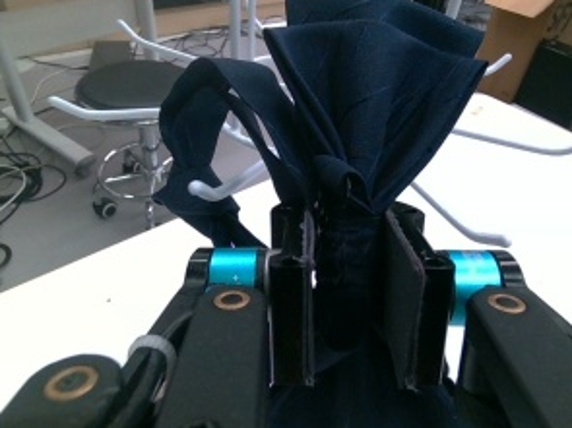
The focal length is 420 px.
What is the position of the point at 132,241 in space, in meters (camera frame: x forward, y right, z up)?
(0.414, -0.148, -0.026)

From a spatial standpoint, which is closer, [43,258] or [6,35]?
[43,258]

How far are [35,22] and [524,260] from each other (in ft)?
5.49

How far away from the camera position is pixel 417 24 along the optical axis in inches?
3.49

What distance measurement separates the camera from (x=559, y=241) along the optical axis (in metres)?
0.43

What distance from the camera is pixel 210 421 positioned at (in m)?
0.05

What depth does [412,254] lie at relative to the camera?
0.264 ft

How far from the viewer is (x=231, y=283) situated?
0.275 ft

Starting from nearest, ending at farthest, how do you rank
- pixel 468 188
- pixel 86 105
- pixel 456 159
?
pixel 468 188
pixel 456 159
pixel 86 105

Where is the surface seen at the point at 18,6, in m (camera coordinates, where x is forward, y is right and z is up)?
(1.410, -0.878, 0.682)

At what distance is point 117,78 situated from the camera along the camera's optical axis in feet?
3.68

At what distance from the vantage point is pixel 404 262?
0.08m

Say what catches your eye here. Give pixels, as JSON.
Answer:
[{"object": "dark navy bow tie", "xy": [348, 107]}]

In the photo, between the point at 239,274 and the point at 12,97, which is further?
the point at 12,97

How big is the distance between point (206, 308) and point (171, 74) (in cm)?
119.9

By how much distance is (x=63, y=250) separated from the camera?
123.8 cm

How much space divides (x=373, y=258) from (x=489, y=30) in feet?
7.80

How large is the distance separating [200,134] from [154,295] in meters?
0.26
